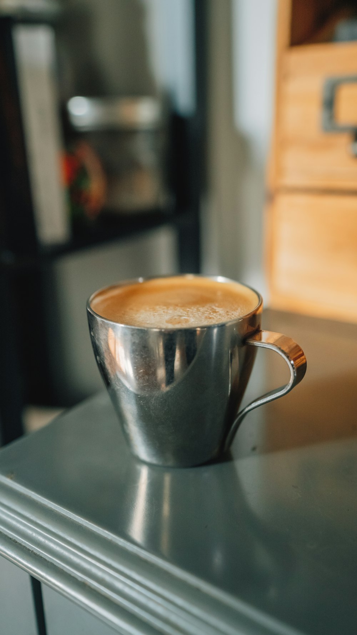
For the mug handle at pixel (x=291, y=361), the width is 1.1 inches.
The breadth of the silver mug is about 3.3 inches.
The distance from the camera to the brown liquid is 13.3 inches.
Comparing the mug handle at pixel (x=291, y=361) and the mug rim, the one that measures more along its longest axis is the mug rim.
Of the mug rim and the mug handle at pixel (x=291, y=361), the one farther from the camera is the mug rim.
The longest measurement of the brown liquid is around 3.1 inches.
